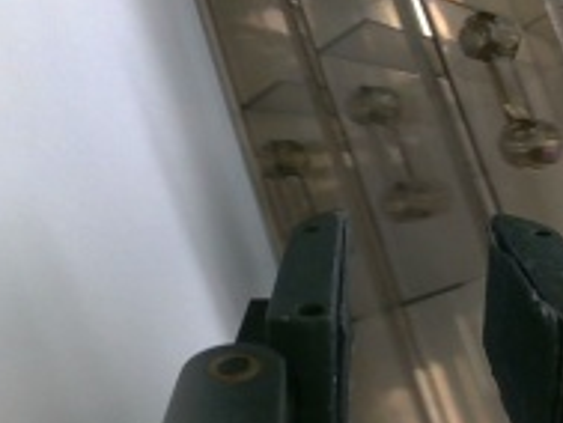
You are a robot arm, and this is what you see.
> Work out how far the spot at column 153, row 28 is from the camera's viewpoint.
About 19.6 cm
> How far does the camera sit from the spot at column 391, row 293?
About 16.6 cm
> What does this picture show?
A tilted, slightly blurry close-up shows two dark gripper fingers in front of shiny panels with round, glassy knobs, beside a plain pale surface.
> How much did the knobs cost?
The photo can't tell me that.
